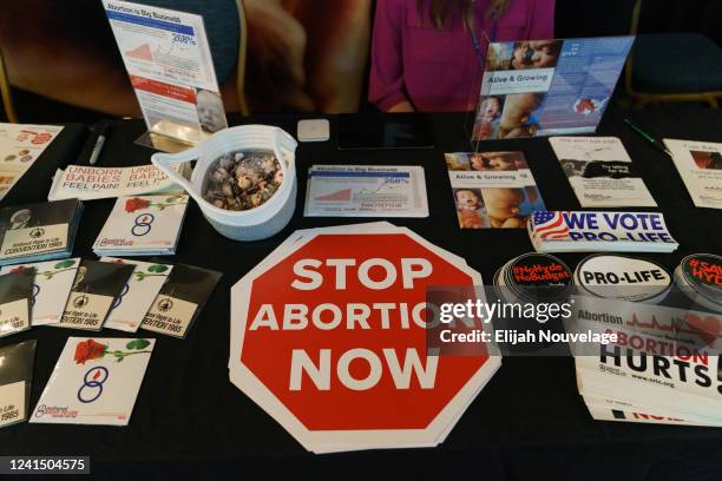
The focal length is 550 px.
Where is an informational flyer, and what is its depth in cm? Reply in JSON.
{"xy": [547, 86], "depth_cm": 94.7}
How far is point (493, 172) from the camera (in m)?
0.947
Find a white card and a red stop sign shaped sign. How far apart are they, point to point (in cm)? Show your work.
White card: at (94, 382), depth ≈ 69.8 cm
Red stop sign shaped sign: at (353, 341), depth ≈ 73.4 cm
Gap in the image plane ≈ 32.8 cm
Depth gap = 73.4 - 69.8 = 3.6 cm
Straight-line distance = √(gap in the image plane² + depth gap²) = √(32.8² + 3.6²) = 33.0 cm
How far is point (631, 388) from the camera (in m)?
0.684
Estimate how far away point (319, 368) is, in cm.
71.2
